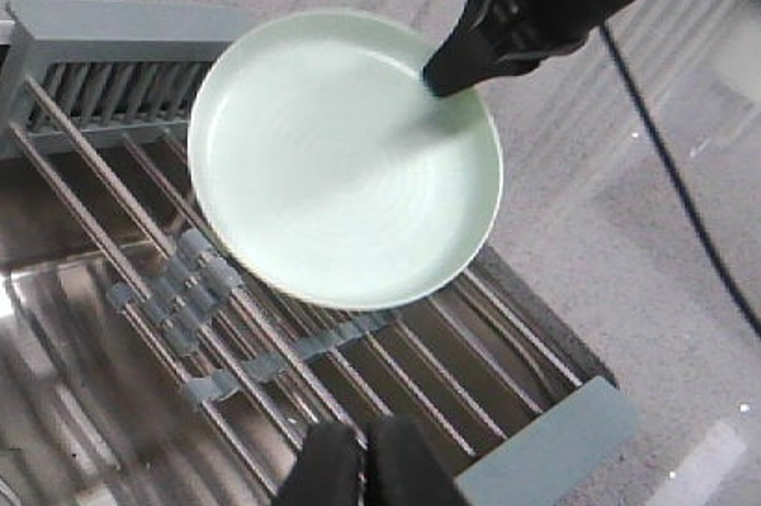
<question>Planning a pinch grasp on the plate located at [348, 184]: how wide is it? I need it in mm. Answer in JSON.</question>
<answer>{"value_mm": 169}</answer>
<question>How much distance separates the camera from the plate located at [348, 184]? I need it in mm. Answer in JSON.</question>
<answer>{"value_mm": 499}</answer>
